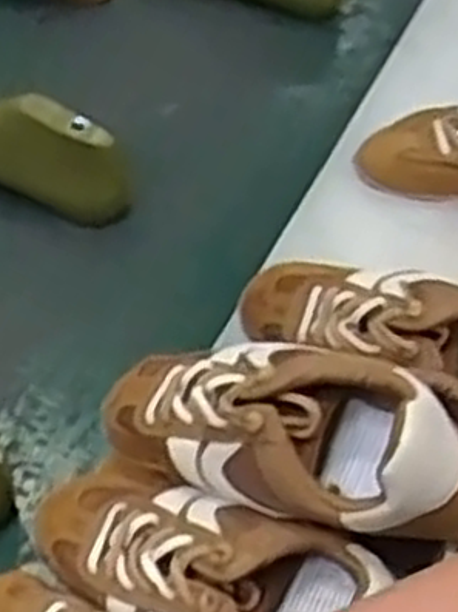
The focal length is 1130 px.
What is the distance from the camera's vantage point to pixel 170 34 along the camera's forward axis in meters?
1.08

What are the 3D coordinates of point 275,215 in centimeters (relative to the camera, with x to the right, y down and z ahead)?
(3.8, -7.5, 94.6)

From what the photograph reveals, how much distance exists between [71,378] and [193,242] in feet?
0.56

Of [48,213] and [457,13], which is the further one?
[457,13]

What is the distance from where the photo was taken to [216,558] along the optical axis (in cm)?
53.9

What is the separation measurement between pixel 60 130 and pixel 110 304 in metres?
0.14

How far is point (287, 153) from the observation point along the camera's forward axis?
1.05 metres

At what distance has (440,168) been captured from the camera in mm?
857

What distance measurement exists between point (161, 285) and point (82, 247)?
0.07m

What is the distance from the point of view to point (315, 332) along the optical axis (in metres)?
0.69

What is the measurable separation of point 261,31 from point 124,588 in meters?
0.67

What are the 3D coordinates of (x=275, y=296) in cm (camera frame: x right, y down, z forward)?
(2.9, -0.5, 70.7)

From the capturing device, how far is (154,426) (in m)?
0.59

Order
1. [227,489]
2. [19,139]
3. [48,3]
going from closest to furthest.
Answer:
[227,489] → [19,139] → [48,3]

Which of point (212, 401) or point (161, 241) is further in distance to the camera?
point (161, 241)

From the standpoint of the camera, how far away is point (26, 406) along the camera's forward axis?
766 millimetres

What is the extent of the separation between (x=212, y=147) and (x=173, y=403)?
17.42 inches

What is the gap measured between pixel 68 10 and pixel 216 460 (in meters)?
0.63

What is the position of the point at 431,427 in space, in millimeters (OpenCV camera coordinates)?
(91, 55, 510)

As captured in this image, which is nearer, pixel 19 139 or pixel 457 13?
pixel 19 139

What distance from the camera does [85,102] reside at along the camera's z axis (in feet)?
3.57

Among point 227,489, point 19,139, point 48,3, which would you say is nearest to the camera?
point 227,489

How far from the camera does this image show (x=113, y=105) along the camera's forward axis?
41.86 inches
